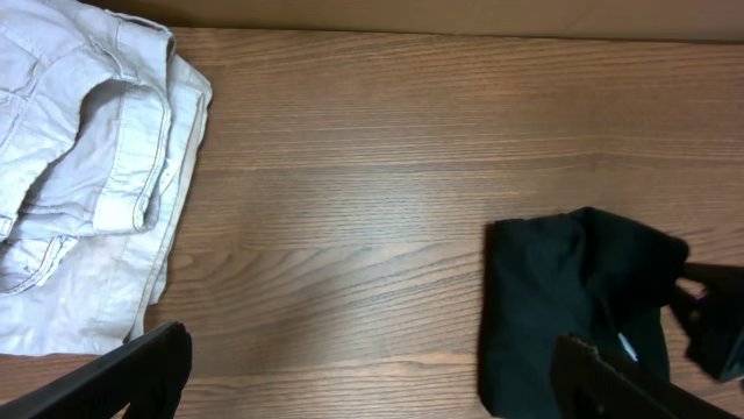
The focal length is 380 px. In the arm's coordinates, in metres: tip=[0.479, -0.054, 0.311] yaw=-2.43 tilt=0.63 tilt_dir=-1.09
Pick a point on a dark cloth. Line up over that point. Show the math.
Dark cloth: at (585, 268)
Going straight down, the gripper lands at: (322, 286)
Gap right in the picture ≈ 0.290 m
Gap up in the picture ≈ 0.023 m
Picture right, in the arm's axes = (cos(yaw), sin(yaw)) = (cos(-2.43), sin(-2.43)) = (-0.757, -0.653)
Picture up, in the arm's axes = (-sin(yaw), cos(yaw)) = (0.653, -0.757)
Move = gap right × picture right + gap up × picture up = 0.290 × (-0.757, -0.653) + 0.023 × (0.653, -0.757) = (-0.205, -0.207) m
Target = tip + move = (0.479, -0.054) + (-0.205, -0.207) = (0.274, -0.261) m
Distance to move = √((-0.205)² + (-0.207)²) = 0.291 m
Lined up before the move (within 0.02 m)? 0.291 ≥ 0.02, so no
